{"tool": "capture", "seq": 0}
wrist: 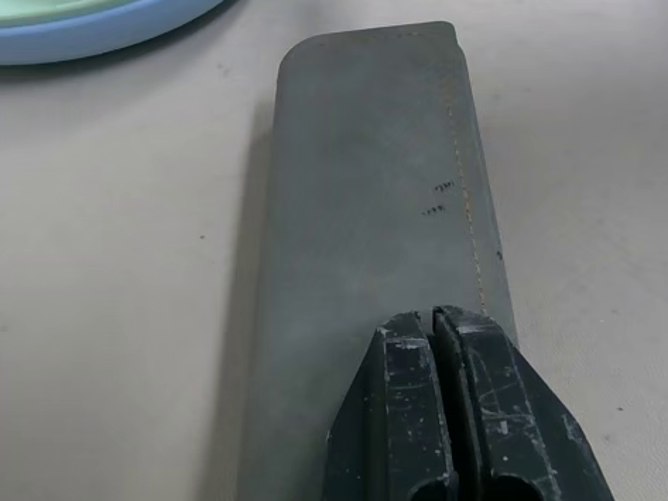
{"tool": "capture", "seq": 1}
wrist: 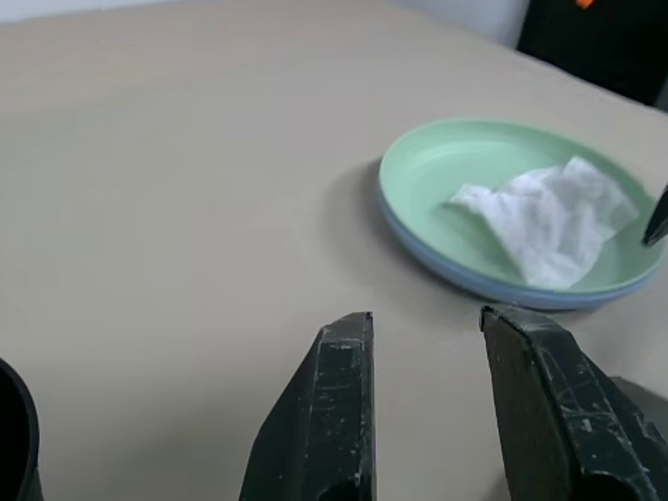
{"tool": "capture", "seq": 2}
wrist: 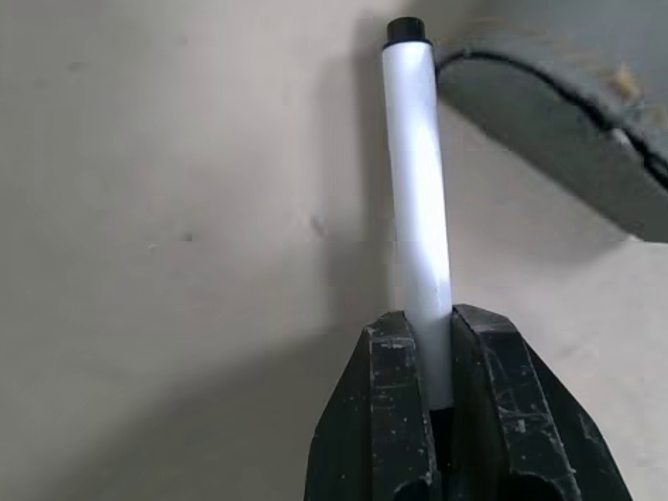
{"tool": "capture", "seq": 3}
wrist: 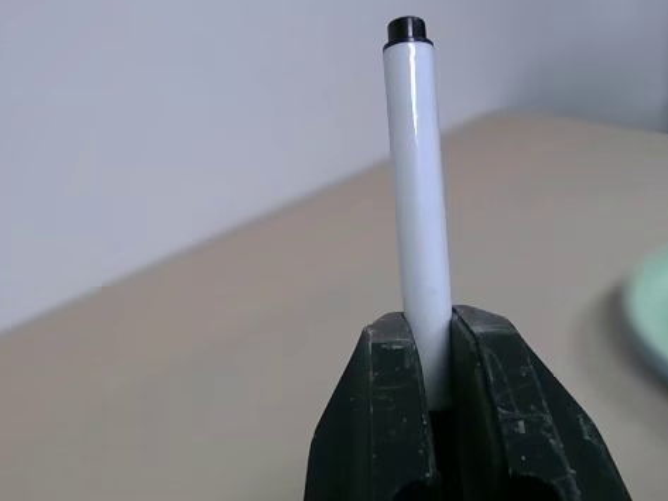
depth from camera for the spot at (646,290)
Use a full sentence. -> In this image, the depth of the spot at (646,290) is roughly 385 millimeters.
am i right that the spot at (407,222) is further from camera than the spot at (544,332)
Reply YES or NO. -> NO.
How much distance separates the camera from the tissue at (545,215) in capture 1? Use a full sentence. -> The distance between the lens and the tissue at (545,215) in capture 1 is 362 millimeters.
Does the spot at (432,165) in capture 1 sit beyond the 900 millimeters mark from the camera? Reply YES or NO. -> NO.
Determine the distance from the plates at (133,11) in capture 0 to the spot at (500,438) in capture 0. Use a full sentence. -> The distance separating the plates at (133,11) in capture 0 and the spot at (500,438) in capture 0 is roughly 179 millimeters.
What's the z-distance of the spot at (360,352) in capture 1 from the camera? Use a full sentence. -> The distance between the lens and the spot at (360,352) in capture 1 is 78 millimeters.
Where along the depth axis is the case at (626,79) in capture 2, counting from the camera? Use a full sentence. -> The case at (626,79) in capture 2 has a depth from the camera of 88 millimeters.
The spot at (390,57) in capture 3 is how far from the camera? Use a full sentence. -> The depth of the spot at (390,57) in capture 3 is 97 millimeters.
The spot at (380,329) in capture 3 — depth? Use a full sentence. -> Along the camera's viewing axis, the spot at (380,329) in capture 3 is 86 millimeters out.
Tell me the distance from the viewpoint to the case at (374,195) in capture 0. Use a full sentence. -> From the lens, the case at (374,195) in capture 0 is about 124 millimeters away.
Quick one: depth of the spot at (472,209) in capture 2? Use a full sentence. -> Seen from the camera, the spot at (472,209) in capture 2 lies at a depth of 116 millimeters.
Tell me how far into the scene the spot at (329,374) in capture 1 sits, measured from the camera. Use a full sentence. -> The depth at the spot at (329,374) in capture 1 is 74 millimeters.
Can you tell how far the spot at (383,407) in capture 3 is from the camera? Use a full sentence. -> The z-distance from the camera to the spot at (383,407) in capture 3 is 67 millimeters.
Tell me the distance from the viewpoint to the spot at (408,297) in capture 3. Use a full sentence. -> The spot at (408,297) in capture 3 has a depth from the camera of 92 millimeters.
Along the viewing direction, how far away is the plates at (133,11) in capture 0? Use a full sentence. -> The range from the camera to the plates at (133,11) in capture 0 is 185 millimeters.
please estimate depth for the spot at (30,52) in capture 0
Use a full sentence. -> The depth of the spot at (30,52) in capture 0 is 186 millimeters.
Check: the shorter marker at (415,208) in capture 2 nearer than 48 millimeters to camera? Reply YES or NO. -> NO.
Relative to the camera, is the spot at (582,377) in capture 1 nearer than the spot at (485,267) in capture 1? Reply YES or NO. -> YES.
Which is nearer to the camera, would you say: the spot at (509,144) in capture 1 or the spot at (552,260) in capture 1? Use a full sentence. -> Checking the spot at (509,144) in capture 1 against the spot at (552,260) in capture 1, the one with less depth is the spot at (552,260) in capture 1.
